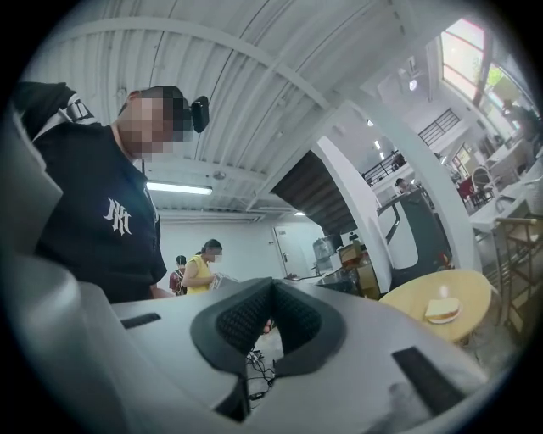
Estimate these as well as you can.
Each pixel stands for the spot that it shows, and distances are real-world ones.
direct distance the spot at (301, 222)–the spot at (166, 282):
4589 millimetres.
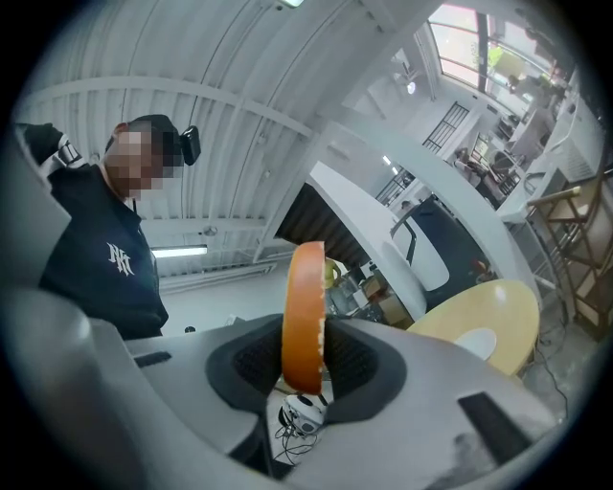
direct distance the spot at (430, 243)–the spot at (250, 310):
3399 millimetres.
